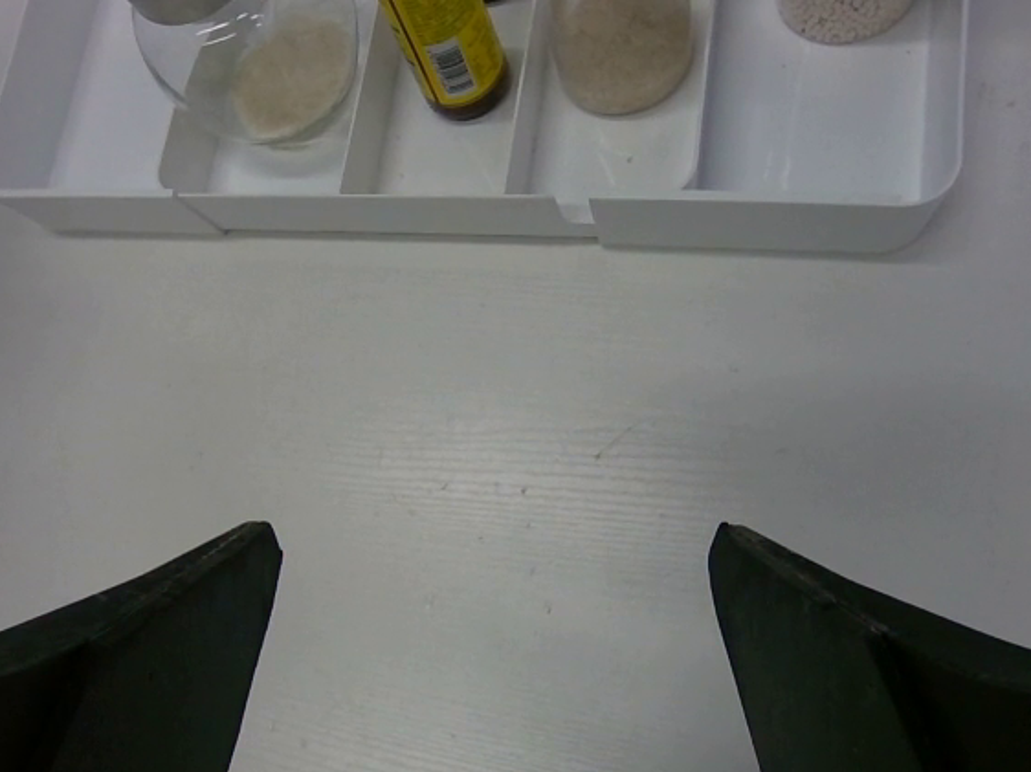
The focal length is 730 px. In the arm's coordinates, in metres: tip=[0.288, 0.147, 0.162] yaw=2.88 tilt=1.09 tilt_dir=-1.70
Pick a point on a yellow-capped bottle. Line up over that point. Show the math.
Yellow-capped bottle: pixel (448, 37)
Where the gripper would land: (595, 568)
Error right in the image ≈ -0.046 m
Error up in the image ≈ 0.222 m
Image right, in the arm's axes = (cos(yaw), sin(yaw)) = (cos(2.88), sin(2.88)) = (-0.966, 0.259)
Image up, in the arm's axes = (-sin(yaw), cos(yaw)) = (-0.259, -0.966)
Move = error right × image right + error up × image up = -0.046 × (-0.966, 0.259) + 0.222 × (-0.259, -0.966) = (-0.013, -0.226) m
New position = tip + move = (0.288, 0.147) + (-0.013, -0.226) = (0.275, -0.079) m
Distance to move = √((-0.013)² + (-0.226)²) = 0.226 m
Already lined up (within 0.02 m)? 0.226 ≥ 0.02, so no
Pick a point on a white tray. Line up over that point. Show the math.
White tray: pixel (795, 145)
Where the gripper would land: (595, 568)
Error right in the image ≈ 0.095 m
Error up in the image ≈ 0.181 m
Image right, in the arm's axes = (cos(yaw), sin(yaw)) = (cos(2.88), sin(2.88)) = (-0.966, 0.259)
Image up, in the arm's axes = (-sin(yaw), cos(yaw)) = (-0.259, -0.966)
Move = error right × image right + error up × image up = 0.095 × (-0.966, 0.259) + 0.181 × (-0.259, -0.966) = (-0.139, -0.150) m
New position = tip + move = (0.288, 0.147) + (-0.139, -0.150) = (0.149, -0.003) m
Distance to move = √((-0.139)² + (-0.150)²) = 0.205 m
Already lined up (within 0.02 m)? 0.205 ≥ 0.02, so no
